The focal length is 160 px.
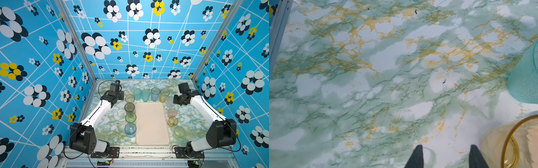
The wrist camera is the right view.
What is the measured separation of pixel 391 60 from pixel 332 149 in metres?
0.164

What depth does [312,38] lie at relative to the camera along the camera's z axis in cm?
36.8

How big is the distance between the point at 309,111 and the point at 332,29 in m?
0.153

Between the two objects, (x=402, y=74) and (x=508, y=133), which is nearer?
(x=508, y=133)

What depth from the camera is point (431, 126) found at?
27.3 cm

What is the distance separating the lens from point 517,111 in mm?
241

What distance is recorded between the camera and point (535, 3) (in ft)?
0.885

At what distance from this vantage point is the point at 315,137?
31.7 cm

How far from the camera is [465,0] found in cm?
31.0

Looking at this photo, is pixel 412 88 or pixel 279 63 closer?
pixel 412 88

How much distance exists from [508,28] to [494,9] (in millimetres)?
50

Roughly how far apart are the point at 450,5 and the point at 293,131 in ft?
1.162

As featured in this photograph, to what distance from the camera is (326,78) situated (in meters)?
0.339

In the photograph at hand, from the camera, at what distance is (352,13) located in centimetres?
36.4

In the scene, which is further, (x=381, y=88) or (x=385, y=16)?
(x=385, y=16)

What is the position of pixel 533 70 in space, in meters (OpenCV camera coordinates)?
(0.155, -0.013, 0.159)

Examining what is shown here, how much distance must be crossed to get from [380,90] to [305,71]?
0.148 meters

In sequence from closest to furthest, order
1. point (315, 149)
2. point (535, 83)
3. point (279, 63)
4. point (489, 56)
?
1. point (535, 83)
2. point (489, 56)
3. point (315, 149)
4. point (279, 63)

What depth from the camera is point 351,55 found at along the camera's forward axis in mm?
339

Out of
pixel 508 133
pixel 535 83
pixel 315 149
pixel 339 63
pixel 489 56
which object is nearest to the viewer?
pixel 508 133

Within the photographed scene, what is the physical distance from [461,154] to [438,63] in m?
0.150

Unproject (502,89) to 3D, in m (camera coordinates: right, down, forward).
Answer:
(0.176, 0.011, 0.255)

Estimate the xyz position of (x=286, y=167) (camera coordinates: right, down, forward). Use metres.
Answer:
(-0.169, 0.115, 0.316)
